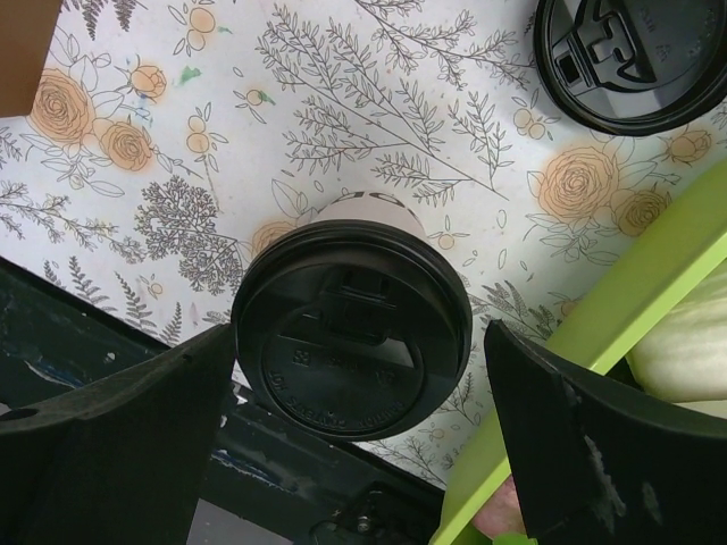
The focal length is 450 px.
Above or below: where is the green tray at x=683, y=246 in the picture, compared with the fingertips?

above

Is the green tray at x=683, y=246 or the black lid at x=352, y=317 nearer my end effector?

the black lid

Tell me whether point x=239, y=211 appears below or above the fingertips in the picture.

above

